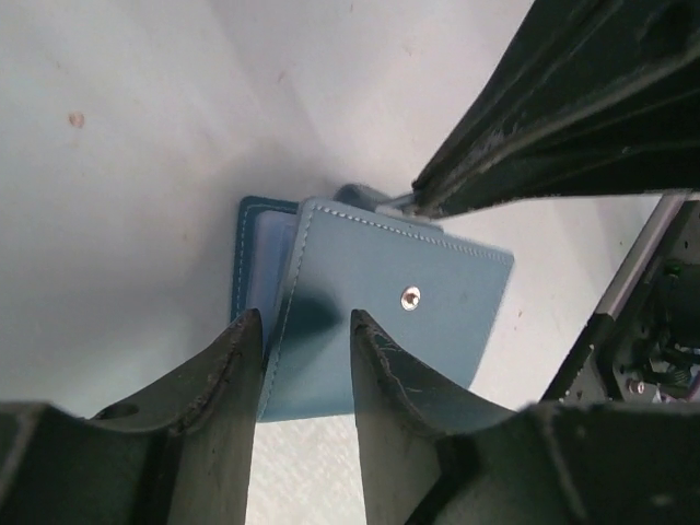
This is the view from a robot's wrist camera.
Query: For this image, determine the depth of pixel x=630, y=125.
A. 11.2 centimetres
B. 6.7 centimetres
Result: A.
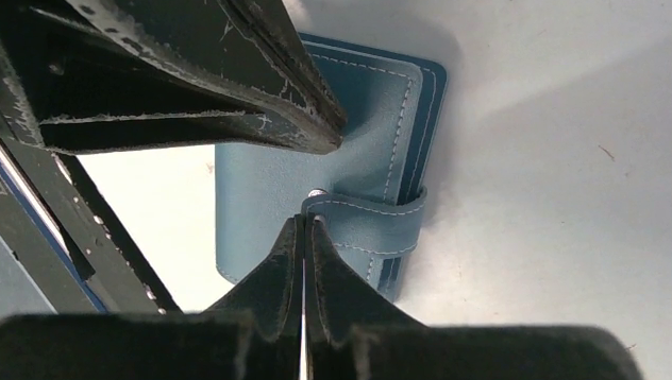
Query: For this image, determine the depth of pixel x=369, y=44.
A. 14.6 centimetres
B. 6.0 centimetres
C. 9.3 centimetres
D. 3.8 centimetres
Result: A.
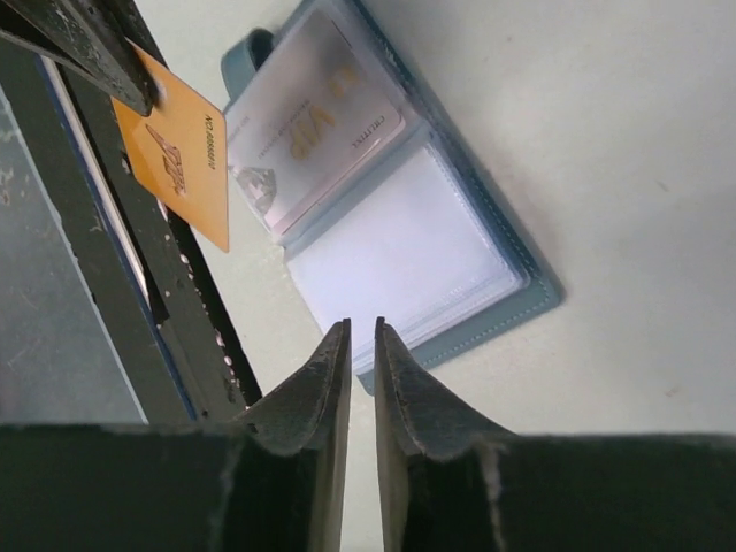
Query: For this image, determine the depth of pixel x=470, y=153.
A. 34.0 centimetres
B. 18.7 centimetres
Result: B.
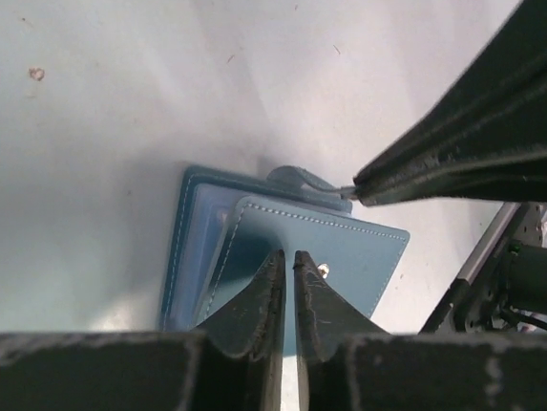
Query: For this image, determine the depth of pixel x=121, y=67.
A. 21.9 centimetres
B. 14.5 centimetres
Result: B.
